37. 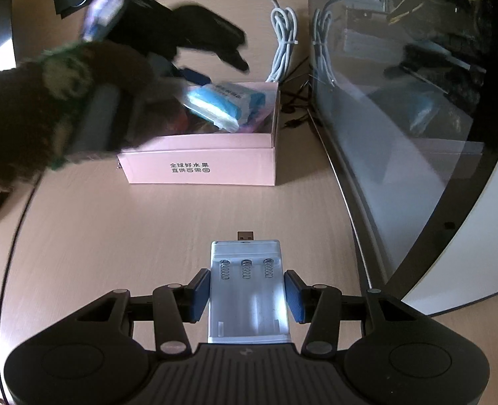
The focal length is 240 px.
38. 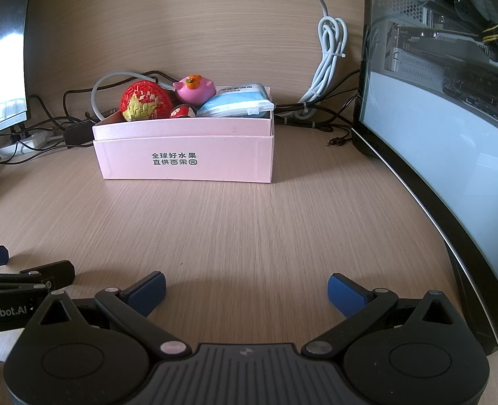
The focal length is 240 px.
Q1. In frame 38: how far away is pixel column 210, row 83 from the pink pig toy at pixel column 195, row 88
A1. 20 mm.

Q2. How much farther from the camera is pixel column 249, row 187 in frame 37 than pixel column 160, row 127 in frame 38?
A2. 55 mm.

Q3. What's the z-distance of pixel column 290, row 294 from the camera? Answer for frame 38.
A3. 152 mm.

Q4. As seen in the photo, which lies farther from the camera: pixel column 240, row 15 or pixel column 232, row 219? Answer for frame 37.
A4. Pixel column 240, row 15.

